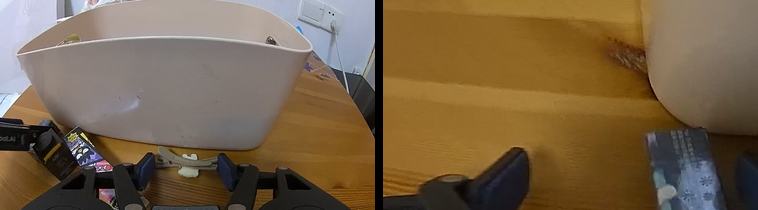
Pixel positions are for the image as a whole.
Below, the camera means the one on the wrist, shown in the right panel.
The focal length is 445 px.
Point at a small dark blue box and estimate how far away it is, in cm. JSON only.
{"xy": [692, 195], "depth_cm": 14.9}
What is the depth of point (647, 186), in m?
0.175
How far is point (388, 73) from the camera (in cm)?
20.5
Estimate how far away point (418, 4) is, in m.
0.241
